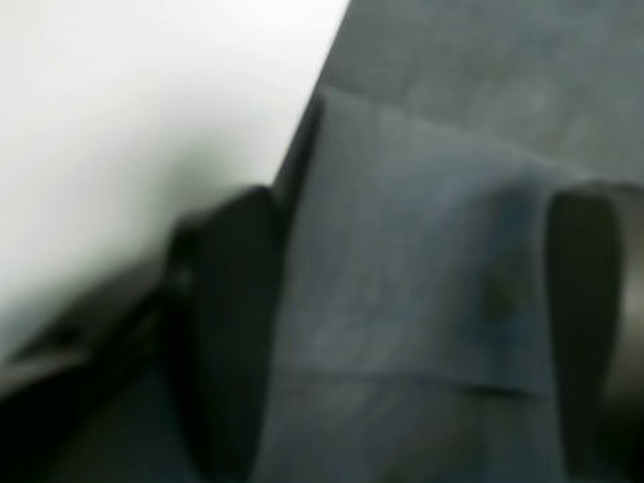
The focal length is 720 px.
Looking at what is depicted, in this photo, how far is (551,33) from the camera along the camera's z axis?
6.03 inches

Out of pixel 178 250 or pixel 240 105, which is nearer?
pixel 178 250

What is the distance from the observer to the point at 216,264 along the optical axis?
9.5 cm

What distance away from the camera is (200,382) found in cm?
8.9

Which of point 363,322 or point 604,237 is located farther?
point 363,322

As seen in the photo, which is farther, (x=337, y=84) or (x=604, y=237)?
(x=337, y=84)

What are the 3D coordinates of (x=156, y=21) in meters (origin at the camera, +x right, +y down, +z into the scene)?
(-0.032, -0.043, 0.151)

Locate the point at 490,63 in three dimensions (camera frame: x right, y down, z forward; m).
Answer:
(0.036, -0.038, 0.153)

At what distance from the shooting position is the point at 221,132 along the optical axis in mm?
152

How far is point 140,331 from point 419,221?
0.073 metres

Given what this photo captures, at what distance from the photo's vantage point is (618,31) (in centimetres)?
15.3

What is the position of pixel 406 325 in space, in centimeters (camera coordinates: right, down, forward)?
(1.7, 1.6, 14.1)

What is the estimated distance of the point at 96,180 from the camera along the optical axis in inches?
6.03

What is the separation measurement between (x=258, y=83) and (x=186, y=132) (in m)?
0.017

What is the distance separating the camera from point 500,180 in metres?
0.150

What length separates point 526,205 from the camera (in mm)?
148

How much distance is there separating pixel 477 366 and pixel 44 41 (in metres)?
0.105

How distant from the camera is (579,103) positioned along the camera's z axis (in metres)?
0.155

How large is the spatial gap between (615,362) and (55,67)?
0.121m

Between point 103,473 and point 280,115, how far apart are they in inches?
3.51

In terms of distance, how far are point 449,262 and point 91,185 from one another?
0.073 metres
